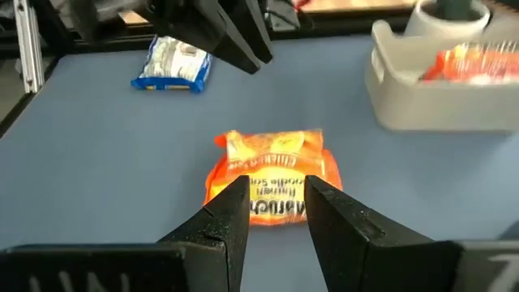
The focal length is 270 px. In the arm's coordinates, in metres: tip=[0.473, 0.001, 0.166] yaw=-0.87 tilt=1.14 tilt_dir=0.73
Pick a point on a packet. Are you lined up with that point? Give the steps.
Packet: pixel (272, 173)
Where the gripper would land, going straight down: below the picture
Gap right in the picture: about -0.005 m
Gap up in the picture: about 0.095 m
Picture right, in the arm's axes = (cos(yaw), sin(yaw)) = (cos(-0.87), sin(-0.87)) = (0.645, -0.764)
Picture up, in the arm's axes = (-sin(yaw), cos(yaw)) = (0.764, 0.645)
Move = gap right * picture right + gap up * picture up = -0.005 * (0.645, -0.764) + 0.095 * (0.764, 0.645) = (0.069, 0.065) m
Goal = tip + move = (0.473, 0.001) + (0.069, 0.065) = (0.542, 0.066) m
Distance to move = sqrt(0.069^2 + 0.065^2) = 0.095 m
Lined up (within 0.02 m)? 0.095 >= 0.02, so no
